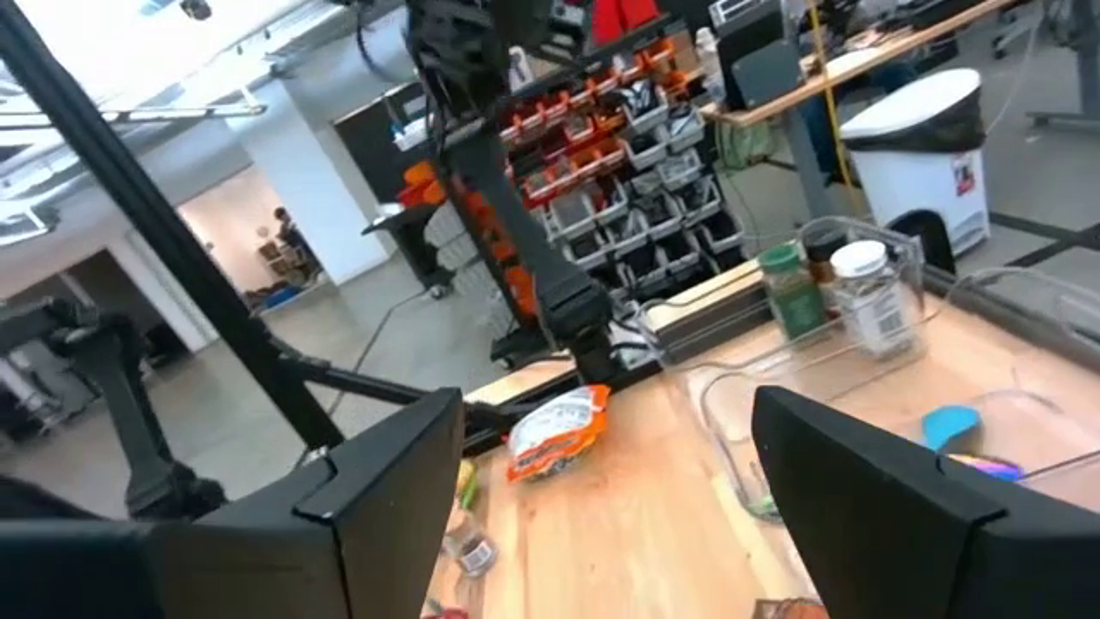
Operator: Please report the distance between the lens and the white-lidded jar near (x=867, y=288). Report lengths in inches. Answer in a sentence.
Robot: The camera sees the white-lidded jar near (x=867, y=288) at a depth of 20 inches.
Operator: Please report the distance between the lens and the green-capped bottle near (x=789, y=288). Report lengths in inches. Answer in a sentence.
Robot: The camera sees the green-capped bottle near (x=789, y=288) at a depth of 23 inches.
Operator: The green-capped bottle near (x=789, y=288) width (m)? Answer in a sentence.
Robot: To fit around the green-capped bottle near (x=789, y=288), the fingers should spread 0.05 meters.
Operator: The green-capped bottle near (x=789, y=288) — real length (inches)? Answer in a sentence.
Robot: Measured along its longest side, the green-capped bottle near (x=789, y=288) is about 4 inches.
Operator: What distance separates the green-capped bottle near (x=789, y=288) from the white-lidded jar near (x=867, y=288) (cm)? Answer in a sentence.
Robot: The green-capped bottle near (x=789, y=288) and the white-lidded jar near (x=867, y=288) sit about 8 centimeters from each other.
